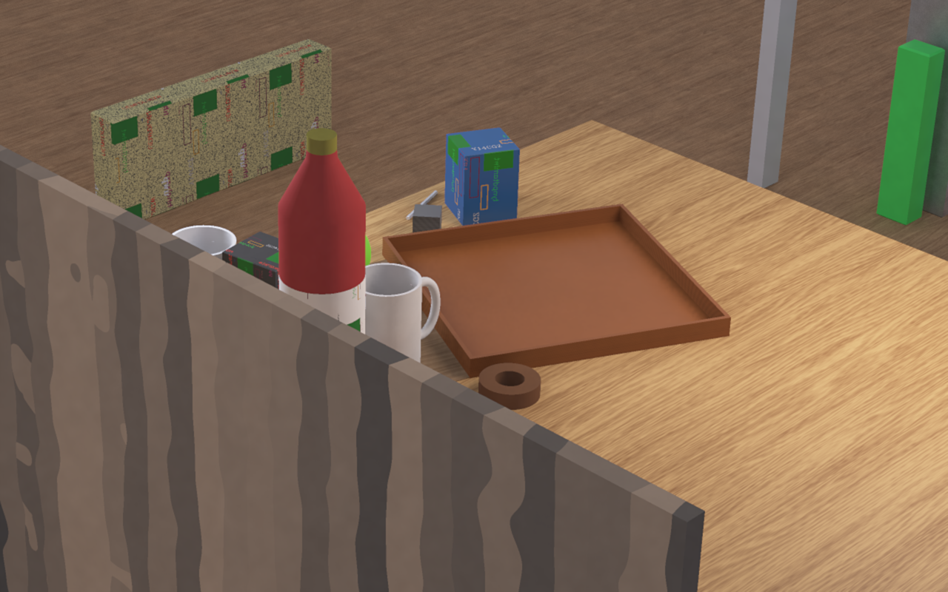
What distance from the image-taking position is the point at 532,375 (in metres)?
2.313

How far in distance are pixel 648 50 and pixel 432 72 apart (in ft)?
1.839

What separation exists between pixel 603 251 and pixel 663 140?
230.0 centimetres

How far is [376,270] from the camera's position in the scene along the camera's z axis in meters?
2.330

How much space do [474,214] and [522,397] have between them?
0.434 metres

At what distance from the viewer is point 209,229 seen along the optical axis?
7.866 ft

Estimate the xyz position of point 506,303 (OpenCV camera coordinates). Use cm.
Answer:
(3.8, 0.8, 248.7)

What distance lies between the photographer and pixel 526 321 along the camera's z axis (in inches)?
96.46

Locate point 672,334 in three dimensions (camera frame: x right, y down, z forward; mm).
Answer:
(221, 43, 2411)

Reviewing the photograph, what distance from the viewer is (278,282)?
2282 millimetres

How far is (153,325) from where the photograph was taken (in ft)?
6.235

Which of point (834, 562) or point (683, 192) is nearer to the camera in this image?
point (834, 562)

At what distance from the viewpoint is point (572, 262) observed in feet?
8.469

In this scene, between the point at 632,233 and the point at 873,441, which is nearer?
the point at 873,441

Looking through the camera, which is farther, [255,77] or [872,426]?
[255,77]

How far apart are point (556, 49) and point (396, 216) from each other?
2.719 metres

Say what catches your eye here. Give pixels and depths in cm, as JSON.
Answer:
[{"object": "block", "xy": [426, 217], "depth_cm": 261.1}]

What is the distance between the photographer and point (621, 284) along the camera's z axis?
2.535 meters
